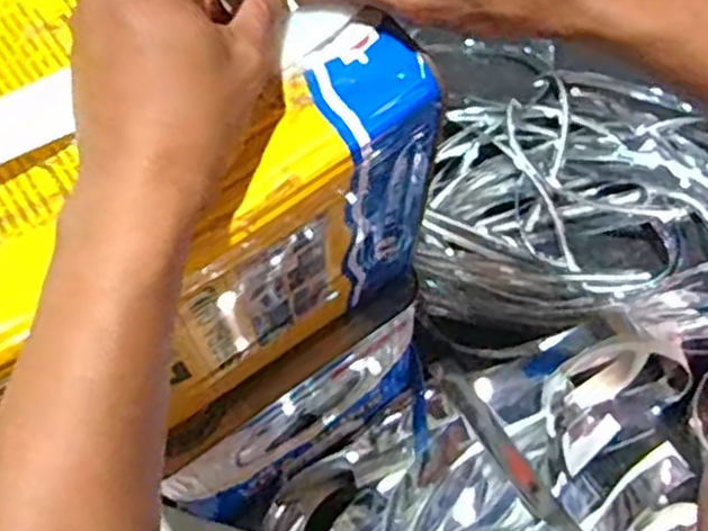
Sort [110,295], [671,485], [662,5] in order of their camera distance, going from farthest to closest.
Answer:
[671,485], [662,5], [110,295]

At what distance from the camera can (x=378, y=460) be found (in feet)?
2.503

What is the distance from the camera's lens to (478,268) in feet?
2.651

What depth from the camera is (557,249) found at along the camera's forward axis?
0.819m

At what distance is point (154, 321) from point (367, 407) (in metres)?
0.453

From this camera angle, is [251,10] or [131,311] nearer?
[131,311]

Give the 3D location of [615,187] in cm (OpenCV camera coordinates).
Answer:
(28.0, -8.4, 84.1)

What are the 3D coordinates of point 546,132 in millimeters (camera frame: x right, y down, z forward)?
(207, -144, 844)

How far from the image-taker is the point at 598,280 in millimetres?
797

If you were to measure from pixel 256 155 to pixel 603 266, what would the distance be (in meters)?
0.574

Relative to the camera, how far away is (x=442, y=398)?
773 millimetres

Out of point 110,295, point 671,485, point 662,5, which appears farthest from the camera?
point 671,485

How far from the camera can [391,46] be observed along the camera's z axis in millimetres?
362

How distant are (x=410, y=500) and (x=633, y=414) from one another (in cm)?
23.4

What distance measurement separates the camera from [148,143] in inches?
11.47

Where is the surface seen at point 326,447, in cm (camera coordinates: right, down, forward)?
(-2.3, 15.9, 70.4)

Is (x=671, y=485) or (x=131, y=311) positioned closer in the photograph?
(x=131, y=311)

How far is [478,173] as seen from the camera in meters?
0.844

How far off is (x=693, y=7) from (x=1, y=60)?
0.309 metres

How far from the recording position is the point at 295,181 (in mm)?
343

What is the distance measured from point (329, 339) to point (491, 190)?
36.3 centimetres

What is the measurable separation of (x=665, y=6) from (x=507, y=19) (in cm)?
6.2
